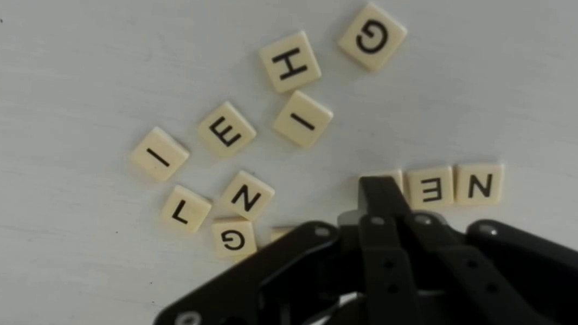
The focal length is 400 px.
### how far between the cream letter tile located at [397, 175] and the spot at [246, 51]
Use cm. Tell me briefly.
Approximately 8 cm.

### how far between the spot at [417, 62] and the spot at [288, 134]
Use cm. Tell me briefly.
Approximately 6 cm.

### how far between the spot at [488, 151] and the spot at [449, 36]
Use cm. Tell me briefly.
Approximately 5 cm.

### how far between the spot at [278, 261] and the spot at [89, 166]
Use cm. Tell me briefly.
Approximately 11 cm.

### At what distance from the camera does the cream letter tile located at [397, 175] appear? Use cm. Answer in a sentence.
It's roughly 17 cm from the lens.

### Relative to the camera, is the spot at [449, 36] farther off than the spot at [89, 166]?
no

### what is distance of the spot at [417, 62] to the camera
Use cm. Tell me briefly.
15 cm or so.

### I'd like the distance from the camera to the spot at [246, 51]. Use cm. Tell me briefly.
Approximately 15 cm.

